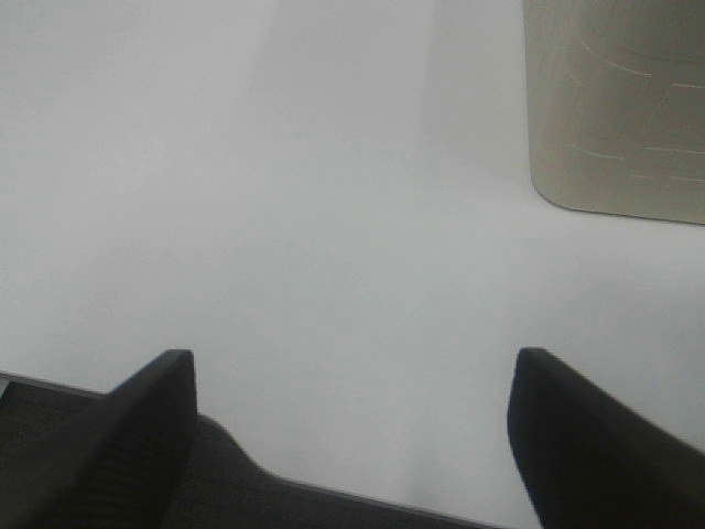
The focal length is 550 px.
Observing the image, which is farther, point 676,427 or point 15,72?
point 15,72

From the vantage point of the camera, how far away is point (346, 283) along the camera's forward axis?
0.375 m

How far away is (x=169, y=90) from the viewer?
0.471 meters

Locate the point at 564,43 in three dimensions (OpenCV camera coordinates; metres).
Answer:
(0.129, -0.123, 0.339)

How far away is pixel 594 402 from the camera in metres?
0.093

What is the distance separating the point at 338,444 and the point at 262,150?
233 mm

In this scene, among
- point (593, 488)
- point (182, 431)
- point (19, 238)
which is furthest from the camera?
point (19, 238)

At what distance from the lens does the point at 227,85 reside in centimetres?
47.6

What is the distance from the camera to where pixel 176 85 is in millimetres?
474

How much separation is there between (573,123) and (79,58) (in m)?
0.414

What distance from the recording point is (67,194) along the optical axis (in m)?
0.412

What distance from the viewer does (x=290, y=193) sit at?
41.5cm

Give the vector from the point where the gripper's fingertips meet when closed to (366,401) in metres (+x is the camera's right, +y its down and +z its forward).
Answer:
(0.008, 0.063, 0.212)

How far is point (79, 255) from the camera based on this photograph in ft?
1.261

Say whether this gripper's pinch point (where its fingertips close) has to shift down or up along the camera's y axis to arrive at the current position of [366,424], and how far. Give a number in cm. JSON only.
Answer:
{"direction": "down", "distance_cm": 7.4}

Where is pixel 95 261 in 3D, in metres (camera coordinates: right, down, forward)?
(-0.177, 0.011, 0.382)

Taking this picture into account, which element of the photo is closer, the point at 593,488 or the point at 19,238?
the point at 593,488

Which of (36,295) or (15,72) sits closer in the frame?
(36,295)

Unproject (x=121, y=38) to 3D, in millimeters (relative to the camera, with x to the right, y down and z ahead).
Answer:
(-210, -189, 507)

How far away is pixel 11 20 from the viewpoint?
1.706 feet

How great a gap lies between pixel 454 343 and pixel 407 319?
0.034 meters

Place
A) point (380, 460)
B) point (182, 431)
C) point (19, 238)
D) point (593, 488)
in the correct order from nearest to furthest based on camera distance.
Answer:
point (593, 488) → point (182, 431) → point (380, 460) → point (19, 238)

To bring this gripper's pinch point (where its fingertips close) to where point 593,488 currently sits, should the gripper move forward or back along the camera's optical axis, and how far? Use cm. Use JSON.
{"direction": "back", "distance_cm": 3.4}

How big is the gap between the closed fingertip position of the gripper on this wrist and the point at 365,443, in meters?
0.216

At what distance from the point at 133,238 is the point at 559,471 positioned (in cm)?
35.3

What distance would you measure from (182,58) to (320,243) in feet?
0.757

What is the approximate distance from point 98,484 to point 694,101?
1.103ft
